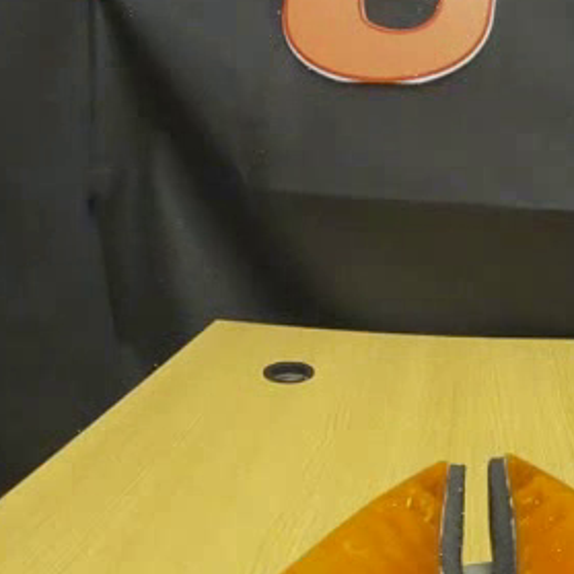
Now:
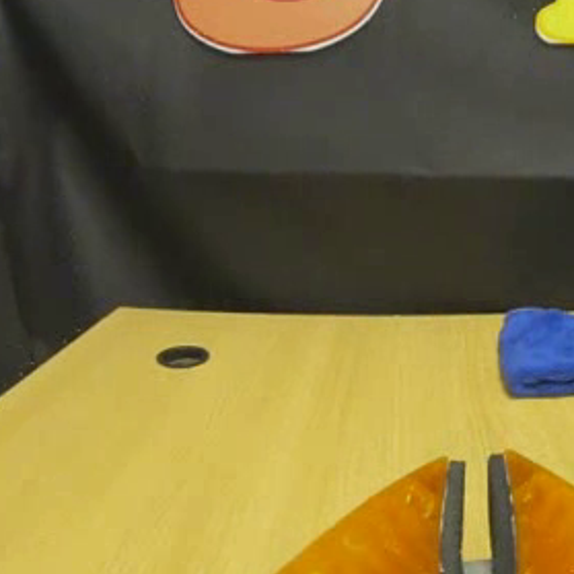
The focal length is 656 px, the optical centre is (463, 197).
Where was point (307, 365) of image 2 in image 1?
[410, 384]
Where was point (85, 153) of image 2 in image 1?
[187, 169]
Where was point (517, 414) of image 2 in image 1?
out of view
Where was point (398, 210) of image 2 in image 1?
[496, 239]
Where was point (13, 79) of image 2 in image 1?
[115, 93]
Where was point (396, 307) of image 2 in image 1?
[488, 330]
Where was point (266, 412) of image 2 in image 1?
[377, 429]
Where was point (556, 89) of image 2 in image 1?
out of view
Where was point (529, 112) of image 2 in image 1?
out of view
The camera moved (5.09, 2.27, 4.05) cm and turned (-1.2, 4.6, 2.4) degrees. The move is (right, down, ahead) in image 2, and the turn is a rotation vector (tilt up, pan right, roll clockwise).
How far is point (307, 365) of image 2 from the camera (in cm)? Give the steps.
In image 1: (410, 384)
Lens distortion: too large to triangulate
Depth ≈ 58.7 cm
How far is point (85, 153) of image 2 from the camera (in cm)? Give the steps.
In image 1: (187, 169)
Lens distortion: too large to triangulate
Depth ≈ 72.4 cm
